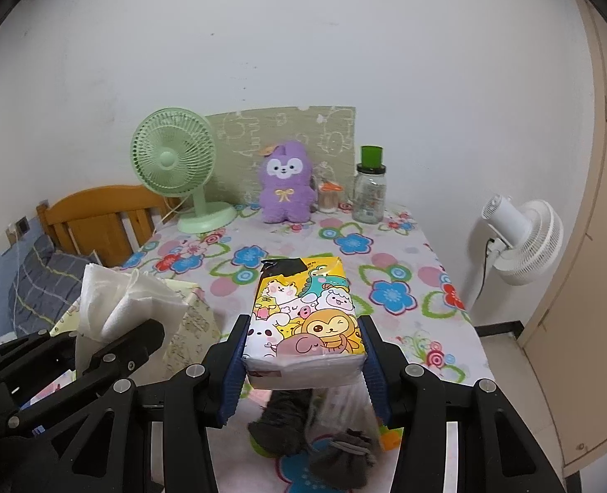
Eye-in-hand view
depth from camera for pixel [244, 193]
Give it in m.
0.754 meters or so.
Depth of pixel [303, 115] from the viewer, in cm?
Its depth is about 62.6 centimeters.
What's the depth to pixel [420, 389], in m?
0.063 meters or so.
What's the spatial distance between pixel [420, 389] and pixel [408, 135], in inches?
approx 28.2 inches
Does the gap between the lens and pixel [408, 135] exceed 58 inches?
nope
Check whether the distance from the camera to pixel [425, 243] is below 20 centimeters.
nope
